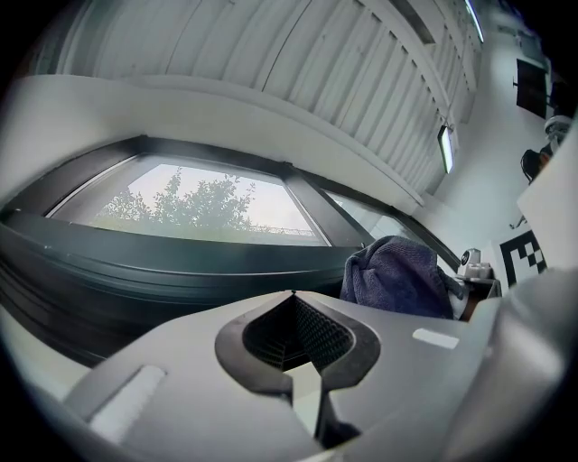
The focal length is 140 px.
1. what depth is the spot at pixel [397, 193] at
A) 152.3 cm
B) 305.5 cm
A
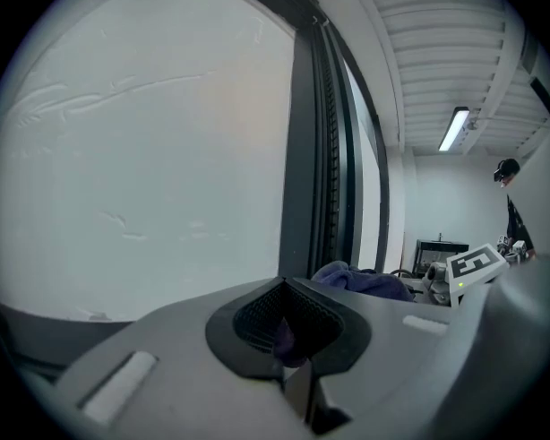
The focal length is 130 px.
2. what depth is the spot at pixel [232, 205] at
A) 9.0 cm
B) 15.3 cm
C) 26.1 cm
B
